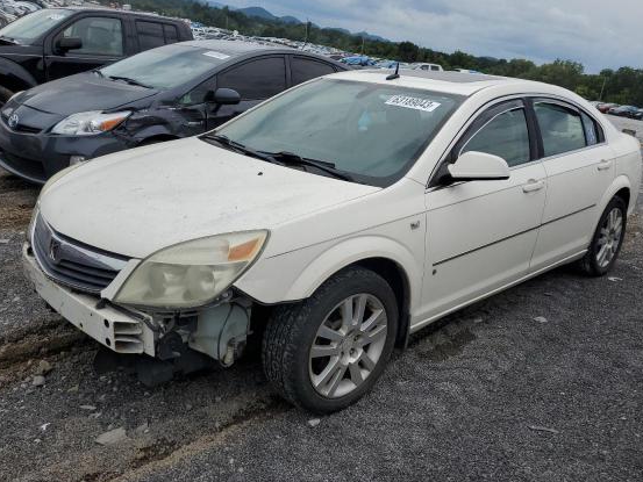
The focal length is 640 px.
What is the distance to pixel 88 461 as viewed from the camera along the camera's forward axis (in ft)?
8.96

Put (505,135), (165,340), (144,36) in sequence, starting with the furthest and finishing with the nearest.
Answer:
1. (144,36)
2. (505,135)
3. (165,340)

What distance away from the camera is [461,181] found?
11.2 feet

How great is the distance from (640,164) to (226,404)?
4138mm

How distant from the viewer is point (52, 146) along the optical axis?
551 centimetres

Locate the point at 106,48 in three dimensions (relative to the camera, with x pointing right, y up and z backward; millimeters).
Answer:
(-2817, 2531, -8401)

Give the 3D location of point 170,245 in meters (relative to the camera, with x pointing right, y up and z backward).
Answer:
(-0.62, -0.02, -2.65)

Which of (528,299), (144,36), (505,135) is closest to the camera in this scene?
(505,135)

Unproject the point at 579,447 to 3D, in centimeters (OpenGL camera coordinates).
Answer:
(125, -100, -306)

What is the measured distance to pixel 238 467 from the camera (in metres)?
2.75

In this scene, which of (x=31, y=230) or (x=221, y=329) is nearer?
(x=221, y=329)

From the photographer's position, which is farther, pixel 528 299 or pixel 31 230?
pixel 528 299

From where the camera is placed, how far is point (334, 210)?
116 inches

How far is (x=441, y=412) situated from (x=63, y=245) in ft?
6.55

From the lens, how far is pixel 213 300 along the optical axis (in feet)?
8.62

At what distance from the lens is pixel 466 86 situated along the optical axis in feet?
12.8

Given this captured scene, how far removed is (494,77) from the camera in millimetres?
4506

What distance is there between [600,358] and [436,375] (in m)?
1.17

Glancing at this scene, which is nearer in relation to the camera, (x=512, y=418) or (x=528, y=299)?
(x=512, y=418)

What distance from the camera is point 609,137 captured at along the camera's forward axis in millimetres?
5058

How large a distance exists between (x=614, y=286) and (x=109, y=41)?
680 centimetres

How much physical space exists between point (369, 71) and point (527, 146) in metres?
1.24

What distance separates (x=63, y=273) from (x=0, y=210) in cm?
342
